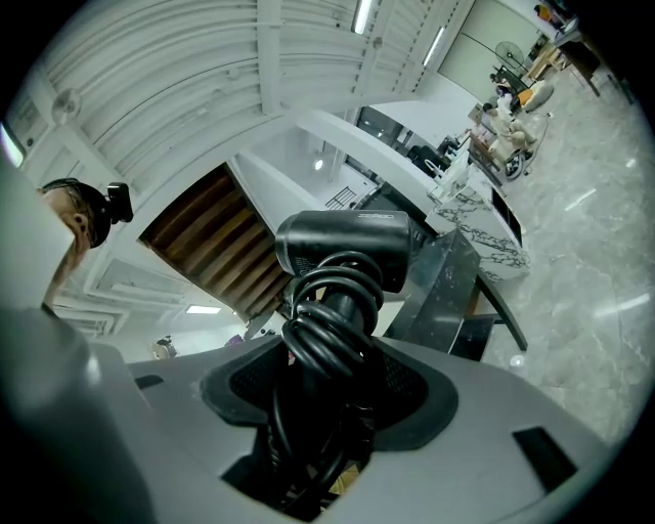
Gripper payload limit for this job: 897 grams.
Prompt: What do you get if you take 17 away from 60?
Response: 43

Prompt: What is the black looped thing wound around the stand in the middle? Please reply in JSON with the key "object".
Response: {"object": "coiled cable"}

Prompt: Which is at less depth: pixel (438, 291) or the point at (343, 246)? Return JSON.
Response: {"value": "point at (343, 246)"}

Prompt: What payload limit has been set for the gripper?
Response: The gripper's payload limit is 897 grams.

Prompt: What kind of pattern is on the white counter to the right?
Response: Dark marble-like veins

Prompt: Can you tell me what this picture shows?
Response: A fisheye view of a bright indoor space with a black camera-like device and its coiled black cable in front, a person wearing head-mounted gear at the left, and other people in the background on the right.

